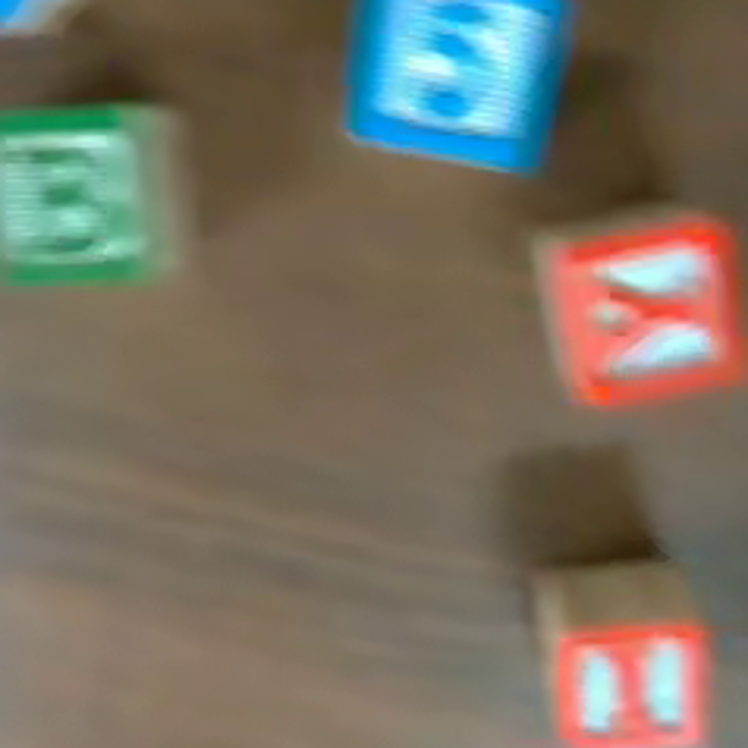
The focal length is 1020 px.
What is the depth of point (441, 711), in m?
0.254
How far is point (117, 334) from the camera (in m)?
0.221
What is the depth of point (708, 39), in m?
0.198
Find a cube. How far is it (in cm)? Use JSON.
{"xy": [460, 26], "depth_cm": 17.1}
